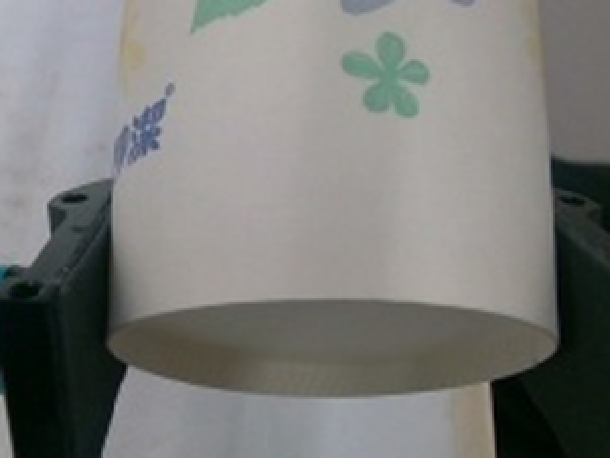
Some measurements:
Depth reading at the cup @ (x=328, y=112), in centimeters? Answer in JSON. {"estimate_cm": 6.1}
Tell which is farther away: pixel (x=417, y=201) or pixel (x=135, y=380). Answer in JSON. {"estimate": "pixel (x=135, y=380)"}
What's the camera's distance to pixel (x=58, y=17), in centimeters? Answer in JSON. {"estimate_cm": 26.6}
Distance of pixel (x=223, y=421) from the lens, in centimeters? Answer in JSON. {"estimate_cm": 20.5}
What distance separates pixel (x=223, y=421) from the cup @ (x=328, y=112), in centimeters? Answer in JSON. {"estimate_cm": 16.2}
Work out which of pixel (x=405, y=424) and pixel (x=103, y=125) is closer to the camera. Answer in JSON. {"estimate": "pixel (x=405, y=424)"}
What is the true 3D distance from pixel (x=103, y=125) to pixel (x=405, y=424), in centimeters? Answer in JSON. {"estimate_cm": 14.6}
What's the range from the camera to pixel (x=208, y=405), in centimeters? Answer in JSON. {"estimate_cm": 20.7}
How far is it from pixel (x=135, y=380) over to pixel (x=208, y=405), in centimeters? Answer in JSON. {"estimate_cm": 2.4}
